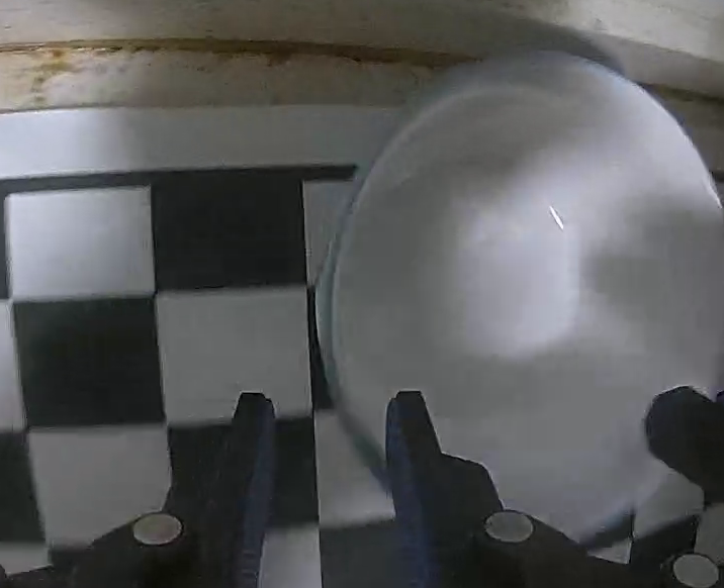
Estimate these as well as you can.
1. So how far away from us is the white bowl at (x=533, y=289) in this picture? Roughly is fine.
Close to 181 mm.
2. Camera-to-spot at (x=317, y=31) range? Roughly is fine.
The camera is 175 mm from the spot at (x=317, y=31).
3. Give the depth of the stained cream ledge at (x=17, y=26) relative to the camera. Roughly is fine.
It's about 145 mm away.
4. Which one is more in the foreground, the spot at (x=435, y=138) or the spot at (x=446, y=388)?
The spot at (x=435, y=138) is the nearer one.
5. how far between the stained cream ledge at (x=17, y=26) and the white bowl at (x=533, y=289)
Roughly is fine.
roughly 170 mm
6. How far away from the viewer does the spot at (x=167, y=141) sit? Roughly is fine.
Roughly 175 mm.
7. How far is the spot at (x=90, y=378) from where the picture was taken? Roughly is fine.
About 174 mm.
